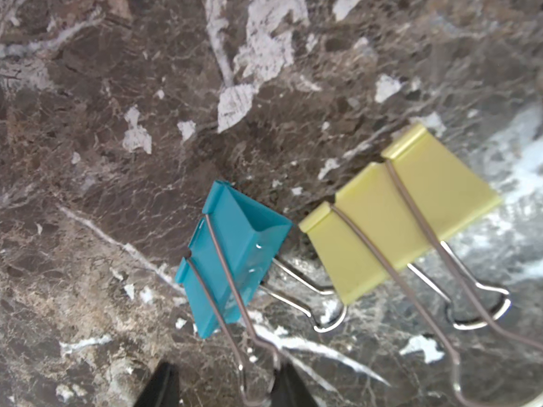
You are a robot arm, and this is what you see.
Question: If I put my fingers on the left side of the yellow clip seen at (454, 197), from the camera's view, are they between the yellow clip seen at (454, 197) and the blue clip seen at (246, 250)?
Answer: yes

Question: For a viewer looking at a mirror reflection of this photo, which item sits on the left-hand side, the yellow clip seen at (454, 197) or the blue clip seen at (246, 250)?
Answer: the yellow clip

